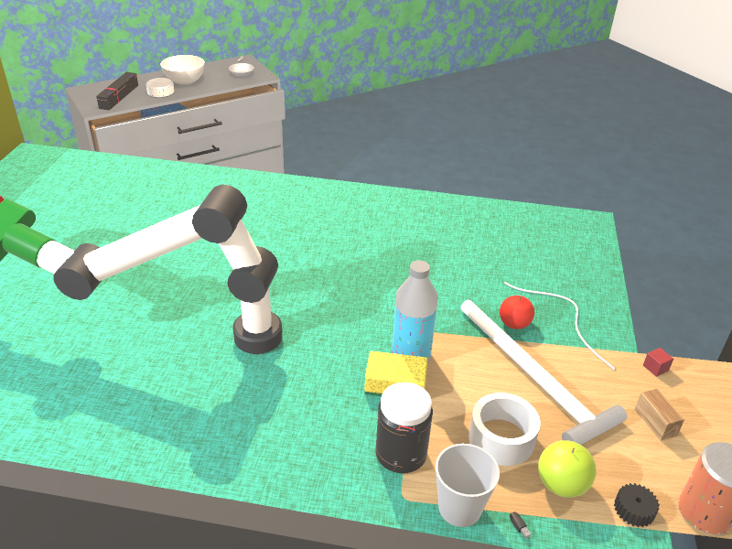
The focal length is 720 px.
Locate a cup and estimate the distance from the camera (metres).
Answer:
[465,478], 1.001 metres

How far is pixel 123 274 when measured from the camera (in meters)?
1.375

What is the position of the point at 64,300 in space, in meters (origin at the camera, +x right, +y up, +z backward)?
(-0.546, -0.047, -1.309)

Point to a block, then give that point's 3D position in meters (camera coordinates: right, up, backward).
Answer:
(659, 414), at (0.443, -0.212, -1.091)

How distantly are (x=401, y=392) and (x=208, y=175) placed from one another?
88.0cm

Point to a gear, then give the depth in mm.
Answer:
(636,505), 982 mm

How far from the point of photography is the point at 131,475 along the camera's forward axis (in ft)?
3.348

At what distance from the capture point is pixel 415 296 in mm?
1116

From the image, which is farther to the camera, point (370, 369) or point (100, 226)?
point (100, 226)

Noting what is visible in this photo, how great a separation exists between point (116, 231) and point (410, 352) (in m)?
0.692

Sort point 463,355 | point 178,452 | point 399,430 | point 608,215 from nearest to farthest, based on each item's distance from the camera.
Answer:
point 399,430 → point 178,452 → point 463,355 → point 608,215

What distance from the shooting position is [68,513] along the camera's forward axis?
0.513 metres

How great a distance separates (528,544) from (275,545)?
22.31 inches

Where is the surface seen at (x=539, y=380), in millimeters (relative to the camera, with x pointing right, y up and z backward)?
(280, -171, -1169)

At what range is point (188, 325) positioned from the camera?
126.9cm

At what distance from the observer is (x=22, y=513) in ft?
1.721

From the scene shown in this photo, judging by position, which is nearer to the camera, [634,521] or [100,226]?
[634,521]

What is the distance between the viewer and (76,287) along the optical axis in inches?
44.46

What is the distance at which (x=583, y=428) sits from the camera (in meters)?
1.080

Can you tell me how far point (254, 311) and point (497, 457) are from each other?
0.444 meters
